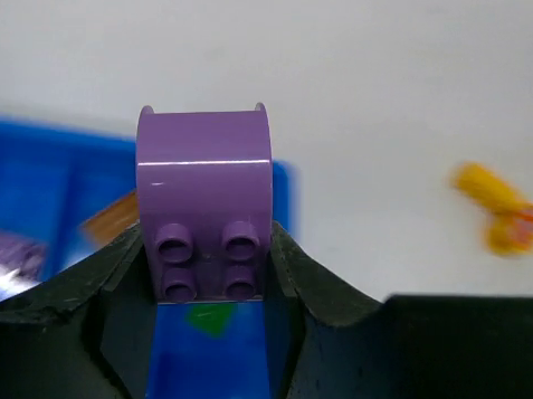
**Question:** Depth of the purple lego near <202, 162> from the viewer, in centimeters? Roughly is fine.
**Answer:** 10 cm.

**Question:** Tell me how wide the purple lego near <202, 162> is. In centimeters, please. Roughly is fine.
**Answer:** 3 cm.

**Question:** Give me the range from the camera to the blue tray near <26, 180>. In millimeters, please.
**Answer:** 364 mm.

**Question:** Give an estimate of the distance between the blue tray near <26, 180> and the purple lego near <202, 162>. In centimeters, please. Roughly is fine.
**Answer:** 31 cm.

